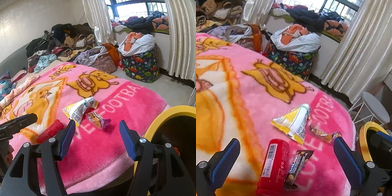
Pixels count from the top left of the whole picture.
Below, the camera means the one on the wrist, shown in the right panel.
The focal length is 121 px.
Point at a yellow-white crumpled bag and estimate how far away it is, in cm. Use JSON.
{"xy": [295, 123], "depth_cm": 22.2}
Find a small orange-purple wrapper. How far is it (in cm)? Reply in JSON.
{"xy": [324, 134], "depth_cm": 26.2}
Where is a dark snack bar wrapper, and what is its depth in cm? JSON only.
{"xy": [298, 168], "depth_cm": 16.6}
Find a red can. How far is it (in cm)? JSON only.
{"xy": [274, 169], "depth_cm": 14.4}
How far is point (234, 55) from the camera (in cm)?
38.7
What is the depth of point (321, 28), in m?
1.185
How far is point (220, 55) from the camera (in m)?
0.358
